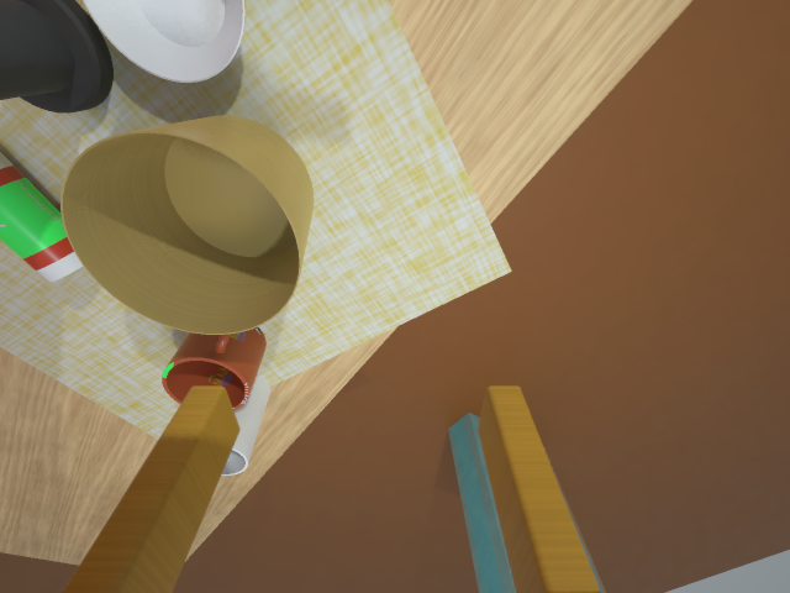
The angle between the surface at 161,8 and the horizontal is 0 degrees.
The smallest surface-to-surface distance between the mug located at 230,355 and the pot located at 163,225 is 6 centimeters.
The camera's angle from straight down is 35 degrees.
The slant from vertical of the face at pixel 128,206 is 4 degrees.
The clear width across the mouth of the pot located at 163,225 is 16 centimeters.
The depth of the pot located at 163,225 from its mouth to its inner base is 12 centimeters.
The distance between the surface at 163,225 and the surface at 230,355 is 15 centimeters.
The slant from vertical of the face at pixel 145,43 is 39 degrees.
